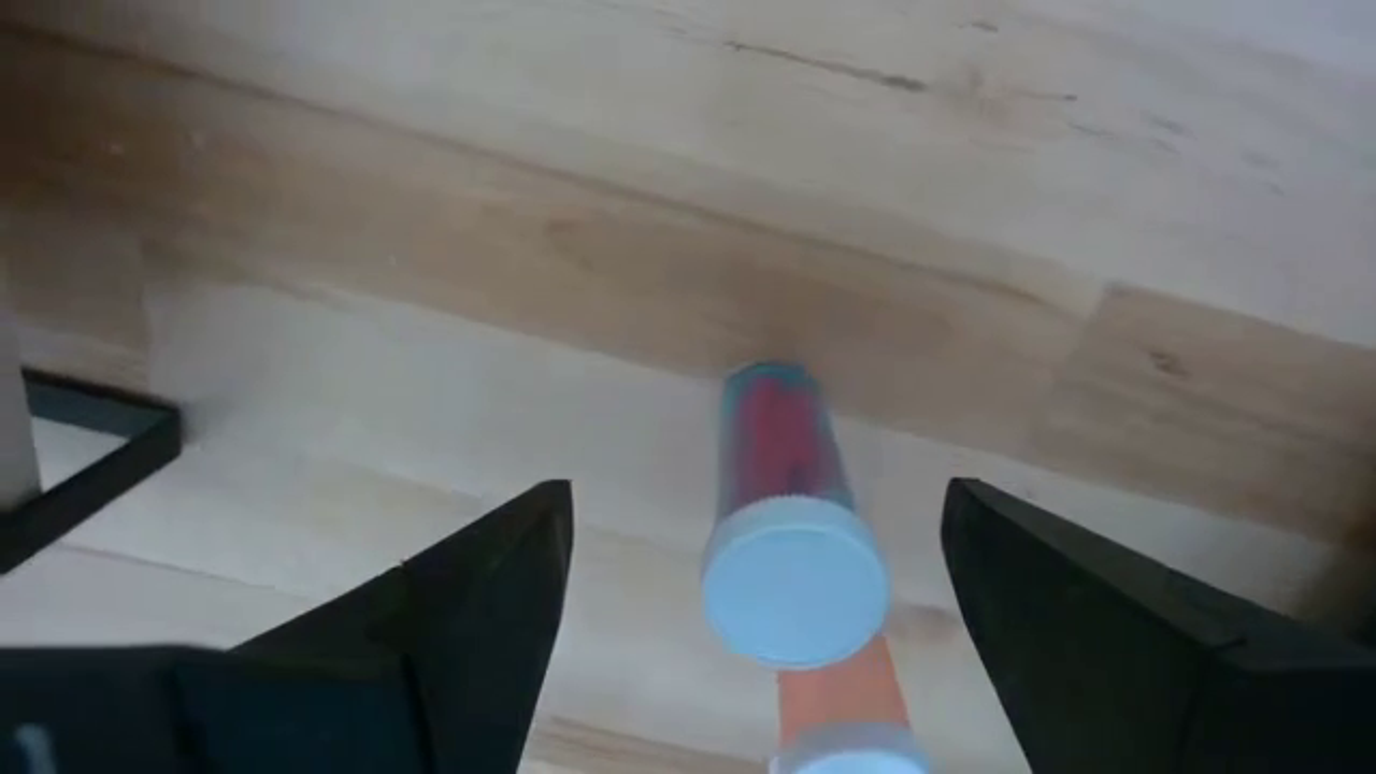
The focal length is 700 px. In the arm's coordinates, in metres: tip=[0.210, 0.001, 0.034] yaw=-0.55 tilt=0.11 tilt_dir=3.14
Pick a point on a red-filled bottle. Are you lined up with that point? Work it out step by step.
Red-filled bottle: pixel (779, 495)
Going straight down, the gripper lands at: (763, 508)
Error right in the picture ≈ 0.002 m
Error up in the picture ≈ 0.006 m
Picture right, in the arm's axes = (cos(yaw), sin(yaw)) = (cos(-0.55), sin(-0.55)) = (0.853, -0.523)
Picture up, in the arm's axes = (-sin(yaw), cos(yaw)) = (0.523, 0.853)
Move = error right · picture right + error up · picture up = 0.002 · (0.853, -0.523) + 0.006 · (0.523, 0.853) = (0.005, 0.004) m
New position = tip + move = (0.210, 0.001) + (0.005, 0.004) = (0.215, 0.005) m
Length of the move = √(0.005² + 0.004²) = 0.006 m
Lined up (within 0.02 m)? 0.006 < 0.02, so yes
